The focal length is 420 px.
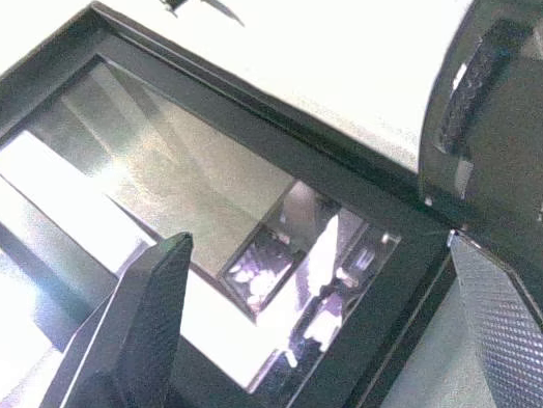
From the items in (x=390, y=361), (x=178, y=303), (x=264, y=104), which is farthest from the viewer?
(x=264, y=104)

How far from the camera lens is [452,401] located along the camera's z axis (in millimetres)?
583

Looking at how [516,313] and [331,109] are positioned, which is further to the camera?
[331,109]

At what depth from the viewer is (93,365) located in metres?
0.07

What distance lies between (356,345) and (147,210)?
0.47 m

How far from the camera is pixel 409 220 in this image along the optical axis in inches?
29.38

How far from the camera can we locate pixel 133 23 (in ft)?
3.38

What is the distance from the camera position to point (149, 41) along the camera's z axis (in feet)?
3.28

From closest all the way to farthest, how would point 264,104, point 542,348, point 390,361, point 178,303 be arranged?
point 542,348 → point 178,303 → point 390,361 → point 264,104

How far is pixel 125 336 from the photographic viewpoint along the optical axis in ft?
0.24

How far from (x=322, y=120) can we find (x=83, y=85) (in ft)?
2.00

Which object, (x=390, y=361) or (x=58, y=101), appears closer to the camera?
(x=390, y=361)

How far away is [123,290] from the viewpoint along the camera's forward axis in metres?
0.08

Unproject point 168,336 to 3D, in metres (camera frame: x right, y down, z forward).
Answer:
(-0.022, 0.028, 0.091)

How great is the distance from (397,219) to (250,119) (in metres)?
0.37

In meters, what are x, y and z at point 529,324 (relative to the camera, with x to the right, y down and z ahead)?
(0.046, 0.022, 0.075)

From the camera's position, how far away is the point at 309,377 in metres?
0.66

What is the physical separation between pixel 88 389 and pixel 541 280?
0.08m

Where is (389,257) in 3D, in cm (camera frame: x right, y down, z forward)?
(19.8, 9.1, 70.8)

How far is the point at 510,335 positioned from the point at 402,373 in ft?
2.02

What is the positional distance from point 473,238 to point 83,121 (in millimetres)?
1014

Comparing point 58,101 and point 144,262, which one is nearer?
point 144,262

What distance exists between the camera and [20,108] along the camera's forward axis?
990mm
